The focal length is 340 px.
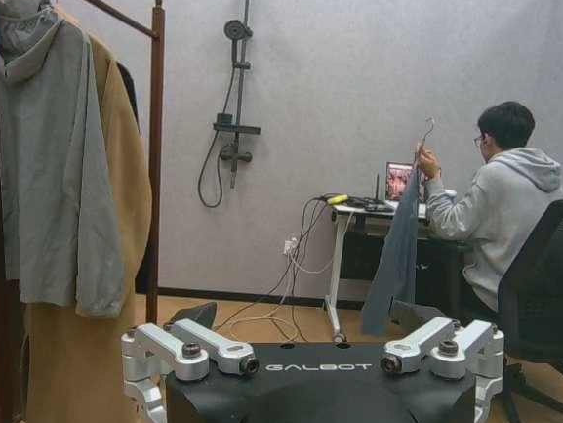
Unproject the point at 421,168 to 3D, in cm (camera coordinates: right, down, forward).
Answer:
(60.4, -18.5, 149.1)

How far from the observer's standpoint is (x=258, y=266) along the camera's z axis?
2.297 meters

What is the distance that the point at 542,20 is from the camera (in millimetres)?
2158

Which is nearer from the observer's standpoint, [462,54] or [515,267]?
[515,267]

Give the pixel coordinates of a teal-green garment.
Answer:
(399,256)

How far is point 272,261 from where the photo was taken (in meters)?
2.297

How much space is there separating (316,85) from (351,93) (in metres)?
0.227

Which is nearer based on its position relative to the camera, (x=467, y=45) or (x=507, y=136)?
(x=507, y=136)

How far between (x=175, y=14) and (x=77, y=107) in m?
1.635

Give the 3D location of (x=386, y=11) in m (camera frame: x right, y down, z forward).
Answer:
(0.643, -1.222, 2.099)

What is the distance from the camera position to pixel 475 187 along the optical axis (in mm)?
1363

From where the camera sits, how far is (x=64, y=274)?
0.772m

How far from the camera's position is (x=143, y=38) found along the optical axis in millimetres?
2034

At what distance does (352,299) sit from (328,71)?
1.503m

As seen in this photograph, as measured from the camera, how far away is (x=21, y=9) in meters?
0.688

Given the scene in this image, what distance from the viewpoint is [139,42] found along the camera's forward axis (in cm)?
204.4

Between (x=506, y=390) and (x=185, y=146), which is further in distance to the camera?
(x=185, y=146)

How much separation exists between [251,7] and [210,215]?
129.5 cm
